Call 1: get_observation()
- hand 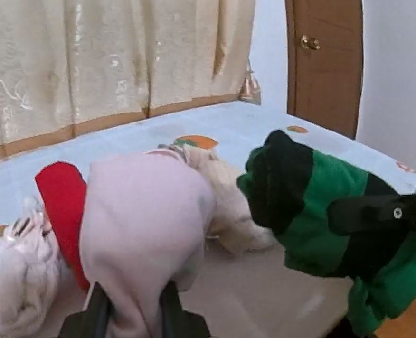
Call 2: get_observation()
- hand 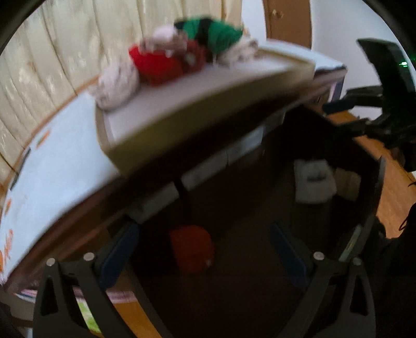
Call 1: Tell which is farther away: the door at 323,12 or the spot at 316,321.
door at 323,12
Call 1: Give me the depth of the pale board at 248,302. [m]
0.237
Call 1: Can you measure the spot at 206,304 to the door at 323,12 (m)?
1.386
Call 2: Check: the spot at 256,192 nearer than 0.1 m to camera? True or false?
false
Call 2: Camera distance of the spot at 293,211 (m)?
0.230
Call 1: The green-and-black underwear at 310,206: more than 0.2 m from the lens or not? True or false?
false
